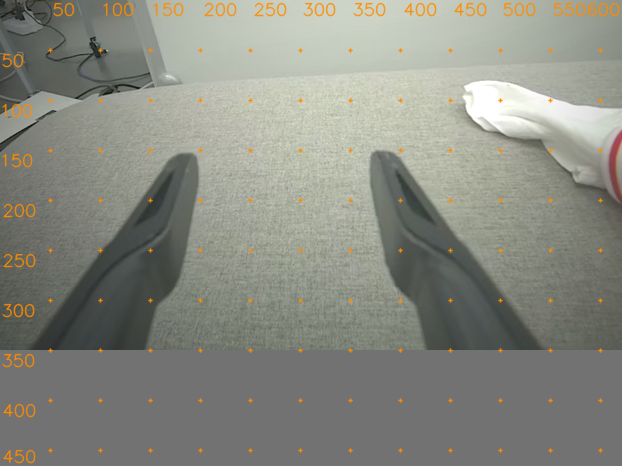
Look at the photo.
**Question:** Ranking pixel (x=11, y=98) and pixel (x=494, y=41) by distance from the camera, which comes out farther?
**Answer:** It would be pixel (x=11, y=98).

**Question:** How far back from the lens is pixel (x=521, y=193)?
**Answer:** That's 23.7 centimetres.

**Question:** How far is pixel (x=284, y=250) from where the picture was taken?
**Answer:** I'd say 22.0 centimetres.

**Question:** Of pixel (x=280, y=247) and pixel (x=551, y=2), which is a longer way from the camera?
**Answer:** Pixel (x=551, y=2) is more distant.

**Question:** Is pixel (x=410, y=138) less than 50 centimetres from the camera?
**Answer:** Yep

